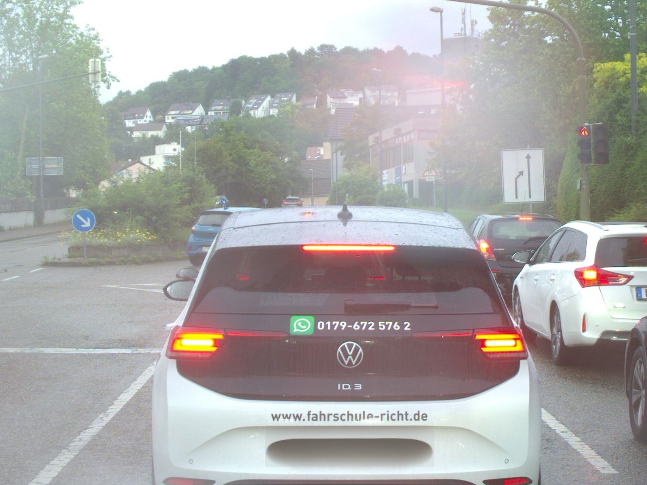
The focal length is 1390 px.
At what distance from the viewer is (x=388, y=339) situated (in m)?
5.77

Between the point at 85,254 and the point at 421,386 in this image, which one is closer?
the point at 421,386

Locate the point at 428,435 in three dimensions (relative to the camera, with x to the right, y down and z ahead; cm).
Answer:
(43, 79, 571)

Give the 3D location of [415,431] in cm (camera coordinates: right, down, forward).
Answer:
(38, 77, 570)

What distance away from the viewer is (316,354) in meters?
5.81

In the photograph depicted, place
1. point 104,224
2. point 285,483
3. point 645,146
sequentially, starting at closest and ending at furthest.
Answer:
point 285,483 < point 645,146 < point 104,224

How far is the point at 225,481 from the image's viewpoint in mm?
5771

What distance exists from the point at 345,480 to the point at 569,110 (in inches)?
1717

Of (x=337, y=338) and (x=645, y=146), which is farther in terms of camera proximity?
(x=645, y=146)

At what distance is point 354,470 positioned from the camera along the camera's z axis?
5709mm

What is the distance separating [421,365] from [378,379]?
215 millimetres

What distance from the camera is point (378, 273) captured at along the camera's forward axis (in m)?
5.81

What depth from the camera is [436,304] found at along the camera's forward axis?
5.77 metres

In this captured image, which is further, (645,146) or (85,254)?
(85,254)

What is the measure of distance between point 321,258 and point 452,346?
0.67 m

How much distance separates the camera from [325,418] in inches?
224

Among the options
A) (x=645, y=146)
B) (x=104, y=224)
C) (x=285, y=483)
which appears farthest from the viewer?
(x=104, y=224)

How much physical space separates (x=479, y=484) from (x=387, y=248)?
105cm

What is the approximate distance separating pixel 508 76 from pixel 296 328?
174ft

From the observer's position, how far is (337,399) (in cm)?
577

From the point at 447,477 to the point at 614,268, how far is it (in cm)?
771

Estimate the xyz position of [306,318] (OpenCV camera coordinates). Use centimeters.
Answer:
(-7, 31, 575)

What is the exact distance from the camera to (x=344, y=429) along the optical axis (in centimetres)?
571
